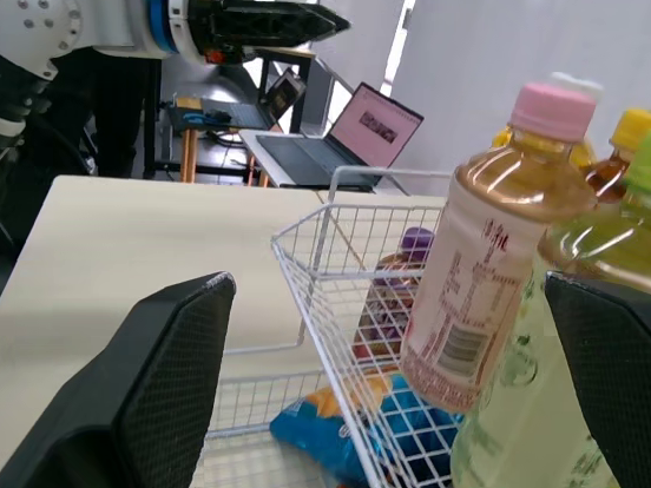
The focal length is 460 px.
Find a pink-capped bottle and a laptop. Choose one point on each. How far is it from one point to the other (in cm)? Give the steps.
Pink-capped bottle: at (518, 188), depth ≈ 18.2 cm
Laptop: at (374, 126), depth ≈ 129.4 cm
Difference in the image plane ≈ 31.2 cm
Depth difference = 129.4 - 18.2 = 111.2 cm
Distance = √(difference in the image plane² + depth difference²) = √(31.2² + 111.2²) = 115.5 cm
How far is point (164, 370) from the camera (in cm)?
6.7
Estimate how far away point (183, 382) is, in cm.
7.2
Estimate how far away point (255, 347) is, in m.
0.464
